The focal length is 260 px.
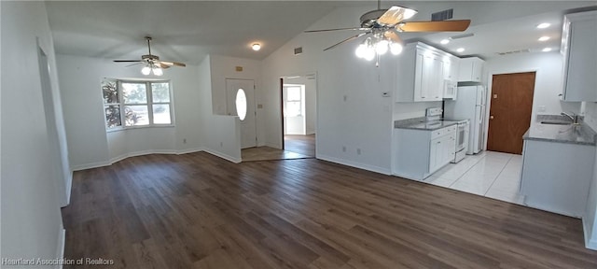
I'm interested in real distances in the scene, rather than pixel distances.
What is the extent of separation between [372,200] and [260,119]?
4.56 meters

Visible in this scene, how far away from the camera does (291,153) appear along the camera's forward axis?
20.8 feet

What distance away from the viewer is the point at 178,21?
419 cm

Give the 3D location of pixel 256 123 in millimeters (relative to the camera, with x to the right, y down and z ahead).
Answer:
(-1151, -298, 7234)

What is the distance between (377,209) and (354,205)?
279mm

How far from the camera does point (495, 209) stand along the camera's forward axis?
307 centimetres

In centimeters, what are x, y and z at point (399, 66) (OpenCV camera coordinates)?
(168, -112, 433)

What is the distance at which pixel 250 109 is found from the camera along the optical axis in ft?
23.1

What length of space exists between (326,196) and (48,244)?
2748mm

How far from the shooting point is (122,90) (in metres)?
6.03

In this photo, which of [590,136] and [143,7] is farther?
[143,7]

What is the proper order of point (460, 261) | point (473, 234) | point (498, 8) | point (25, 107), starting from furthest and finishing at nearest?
point (498, 8) > point (473, 234) > point (460, 261) > point (25, 107)

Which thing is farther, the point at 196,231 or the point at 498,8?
the point at 498,8

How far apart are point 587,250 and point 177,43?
6.33 metres

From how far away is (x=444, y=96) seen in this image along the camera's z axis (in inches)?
206

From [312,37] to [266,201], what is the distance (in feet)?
11.7

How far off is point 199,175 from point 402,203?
339 cm

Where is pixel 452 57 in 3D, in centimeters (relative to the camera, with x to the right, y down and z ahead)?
(314, -157, 531)

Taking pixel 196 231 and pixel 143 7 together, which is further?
pixel 143 7

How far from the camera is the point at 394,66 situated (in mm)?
4258

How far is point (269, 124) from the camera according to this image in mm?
7246

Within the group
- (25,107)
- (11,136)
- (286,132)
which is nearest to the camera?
(11,136)

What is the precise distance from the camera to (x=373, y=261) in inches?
84.0
